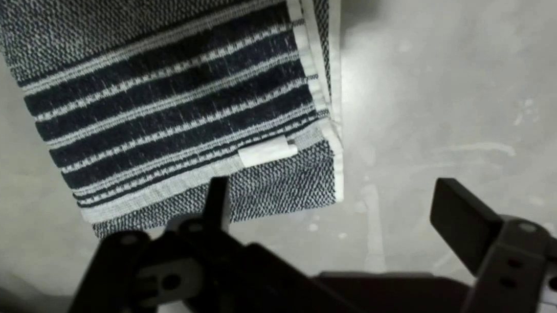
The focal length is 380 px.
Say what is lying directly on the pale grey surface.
a folded striped cloth
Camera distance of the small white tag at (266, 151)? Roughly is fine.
Approximately 26 centimetres.
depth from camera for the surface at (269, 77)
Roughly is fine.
Approximately 24 centimetres.
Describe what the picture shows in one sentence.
A folded dark and white striped cloth with a small white tag lies on a pale grey surface, with black gripper fingers at the bottom of the view.
